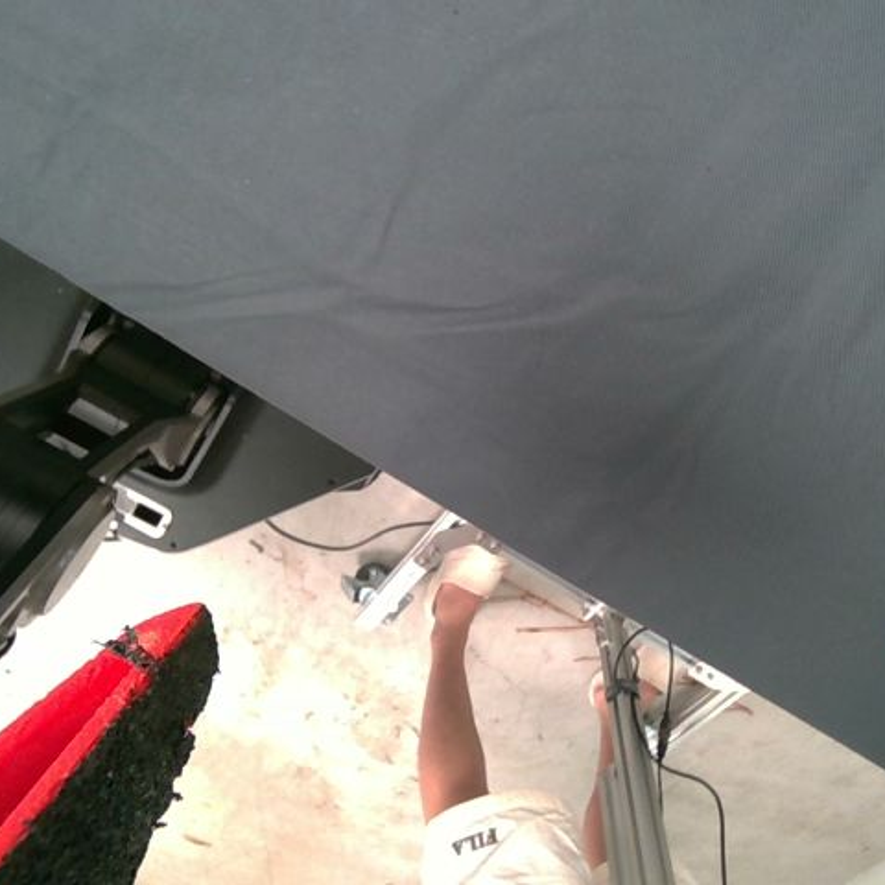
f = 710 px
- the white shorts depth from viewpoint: 94.1 centimeters
